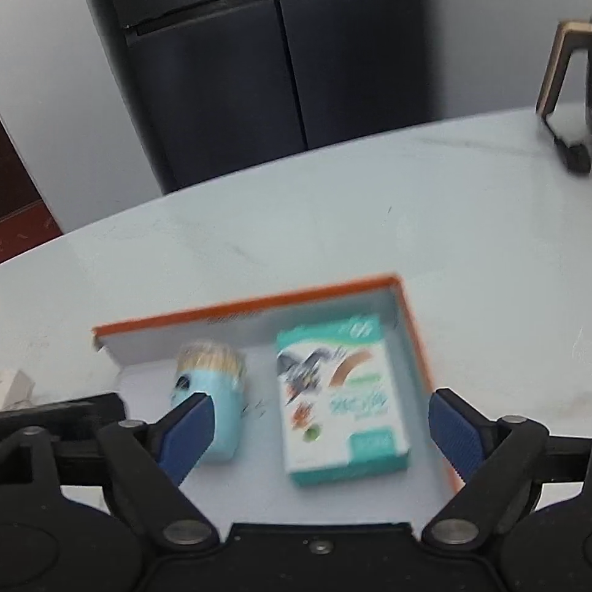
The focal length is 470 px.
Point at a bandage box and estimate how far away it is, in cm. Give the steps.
Pixel: (340, 400)
Endpoints: (280, 410), (396, 389)
Size in pixels = √((396 - 280)² + (410 - 389)²) = 118 px
Actual size ≈ 6.4 cm
Depth = focal length · actual size / size in pixels = 470 · 6.4 / 118 = 25.5 cm
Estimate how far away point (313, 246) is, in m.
0.389
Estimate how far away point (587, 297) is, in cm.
30.4
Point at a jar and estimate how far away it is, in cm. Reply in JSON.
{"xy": [227, 422], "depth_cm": 26.0}
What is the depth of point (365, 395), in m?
0.247
